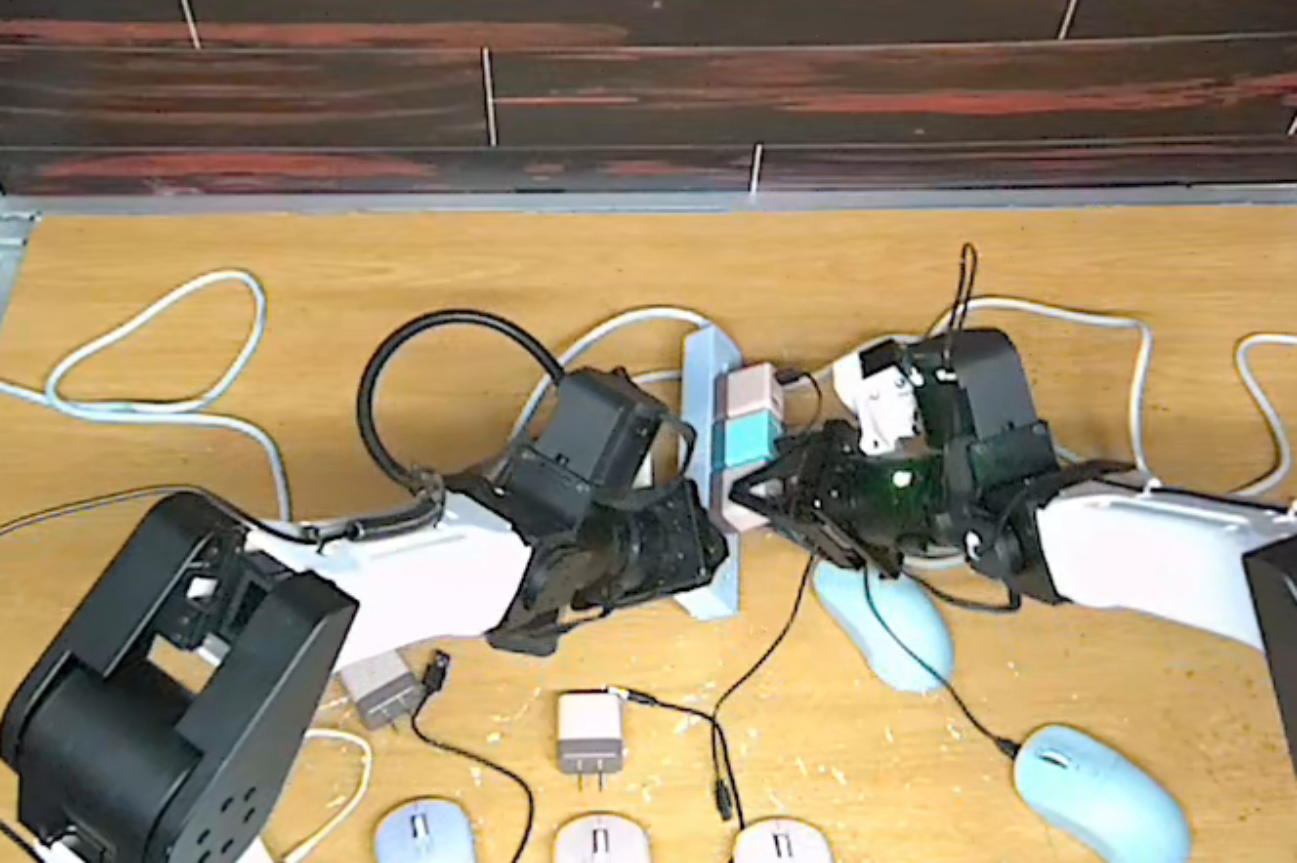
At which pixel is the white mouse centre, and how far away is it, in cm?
(430, 850), 84.9 cm
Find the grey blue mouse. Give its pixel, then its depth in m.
(1081, 787), 0.886 m
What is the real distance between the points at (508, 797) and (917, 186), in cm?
62.9
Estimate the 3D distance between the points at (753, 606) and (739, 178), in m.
0.424
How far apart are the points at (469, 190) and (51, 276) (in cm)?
35.9
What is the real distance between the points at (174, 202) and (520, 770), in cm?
61.2
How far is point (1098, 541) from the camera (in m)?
0.691
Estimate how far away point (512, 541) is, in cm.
70.4
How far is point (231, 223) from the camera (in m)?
1.237
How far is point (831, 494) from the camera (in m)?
0.870
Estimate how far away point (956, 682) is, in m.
0.935
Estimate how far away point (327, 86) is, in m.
1.158
